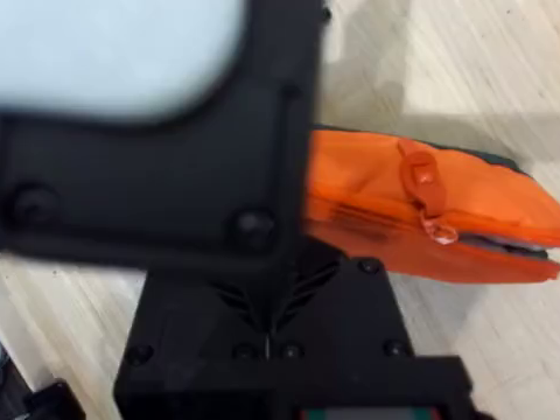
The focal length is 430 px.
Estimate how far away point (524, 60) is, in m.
0.265
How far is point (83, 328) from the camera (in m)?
0.376
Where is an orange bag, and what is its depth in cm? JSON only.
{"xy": [422, 208], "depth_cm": 20.0}
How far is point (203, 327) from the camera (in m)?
0.098
